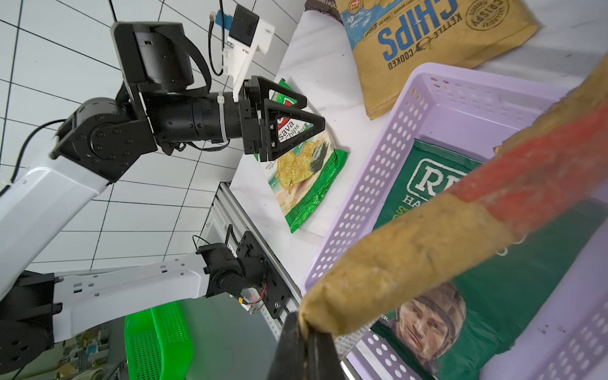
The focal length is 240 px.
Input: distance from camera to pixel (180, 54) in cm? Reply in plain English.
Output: Roughly 24.9 cm.
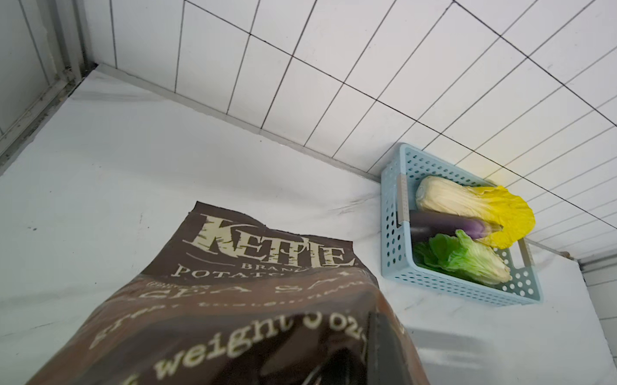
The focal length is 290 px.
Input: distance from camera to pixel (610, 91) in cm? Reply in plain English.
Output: Roughly 33.9 cm.
